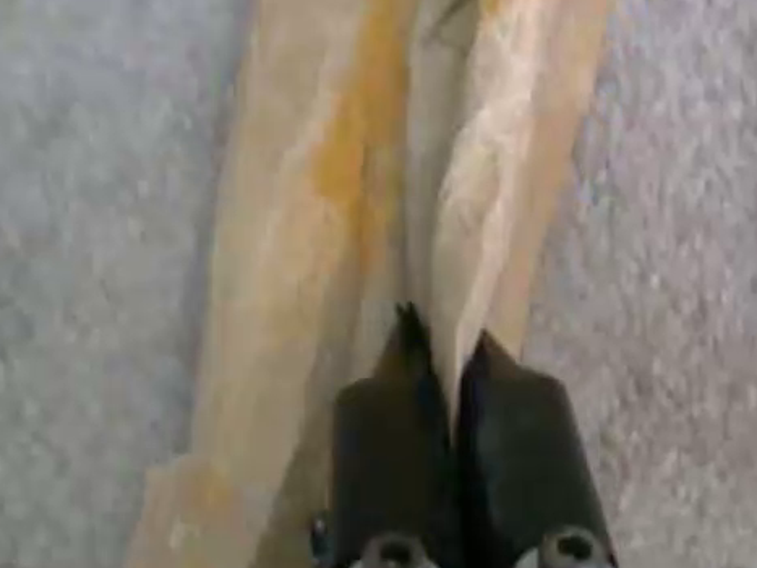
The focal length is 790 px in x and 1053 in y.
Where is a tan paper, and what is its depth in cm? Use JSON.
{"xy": [433, 13], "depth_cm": 13.2}
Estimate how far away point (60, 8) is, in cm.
14.6
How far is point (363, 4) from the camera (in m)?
0.138
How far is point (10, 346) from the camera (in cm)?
13.9
